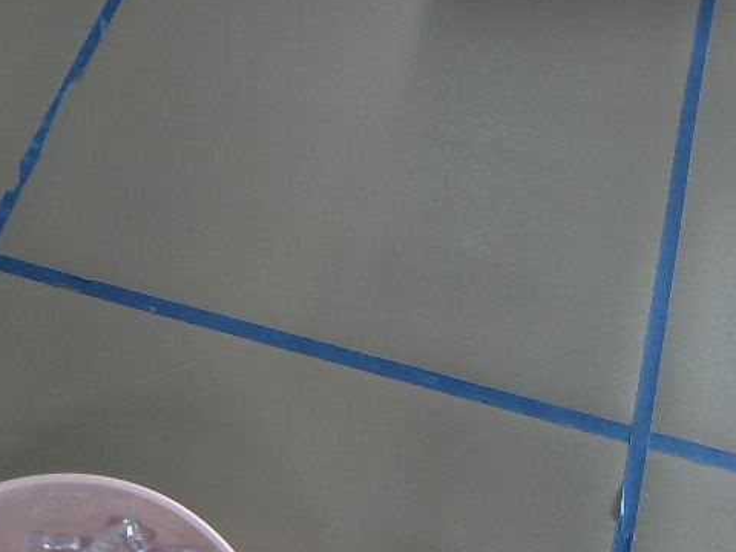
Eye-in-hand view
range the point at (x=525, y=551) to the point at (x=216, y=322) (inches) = 8
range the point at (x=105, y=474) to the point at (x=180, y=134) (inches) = 8
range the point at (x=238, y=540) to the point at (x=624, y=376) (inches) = 9
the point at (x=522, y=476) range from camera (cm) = 39
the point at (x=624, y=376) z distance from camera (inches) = 16
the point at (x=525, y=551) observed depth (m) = 0.38
